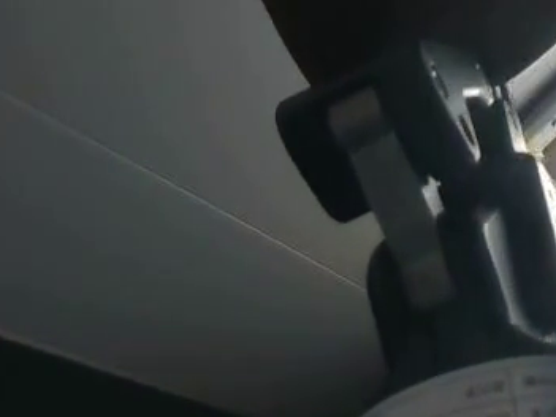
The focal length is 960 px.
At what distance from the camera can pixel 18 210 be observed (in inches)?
63.16

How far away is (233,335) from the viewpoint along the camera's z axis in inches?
76.90

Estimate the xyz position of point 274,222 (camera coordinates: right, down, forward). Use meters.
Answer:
(-0.006, 0.027, 1.789)

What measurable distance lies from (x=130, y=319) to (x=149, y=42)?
585 mm

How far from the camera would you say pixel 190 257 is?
5.846 ft

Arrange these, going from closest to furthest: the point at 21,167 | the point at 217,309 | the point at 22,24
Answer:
the point at 22,24 → the point at 21,167 → the point at 217,309

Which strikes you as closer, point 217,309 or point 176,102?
point 176,102

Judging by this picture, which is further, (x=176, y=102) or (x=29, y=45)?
(x=176, y=102)

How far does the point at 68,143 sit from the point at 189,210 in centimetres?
25.5

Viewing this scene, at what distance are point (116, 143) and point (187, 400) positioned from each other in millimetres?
668

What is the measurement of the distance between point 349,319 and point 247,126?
0.583m

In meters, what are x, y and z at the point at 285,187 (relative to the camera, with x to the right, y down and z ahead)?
(0.014, -0.037, 1.744)

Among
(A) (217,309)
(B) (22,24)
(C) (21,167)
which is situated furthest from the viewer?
(A) (217,309)

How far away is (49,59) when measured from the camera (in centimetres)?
145.6

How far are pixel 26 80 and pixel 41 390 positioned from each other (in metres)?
0.600

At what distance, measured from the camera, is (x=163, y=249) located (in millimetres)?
1749

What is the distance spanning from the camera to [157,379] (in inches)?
77.44

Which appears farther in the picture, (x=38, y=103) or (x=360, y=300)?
(x=360, y=300)

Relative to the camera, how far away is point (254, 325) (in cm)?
195.3

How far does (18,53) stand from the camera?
143.7cm

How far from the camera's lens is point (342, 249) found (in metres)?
1.888

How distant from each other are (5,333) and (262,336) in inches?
19.85

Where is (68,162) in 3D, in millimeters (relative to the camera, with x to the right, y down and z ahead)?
(-335, -74, 1577)
